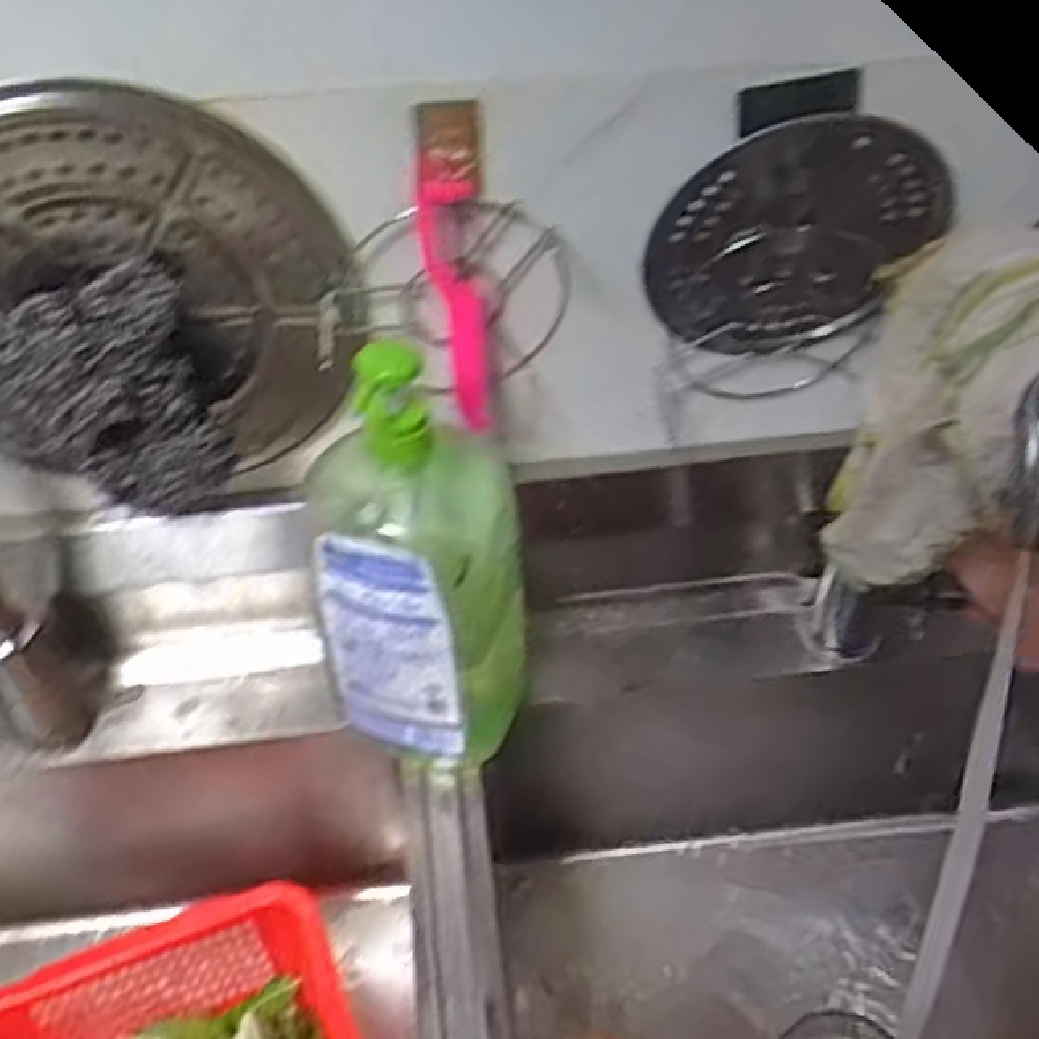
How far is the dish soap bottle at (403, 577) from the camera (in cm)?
61.5
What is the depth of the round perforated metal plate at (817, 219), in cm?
58.4
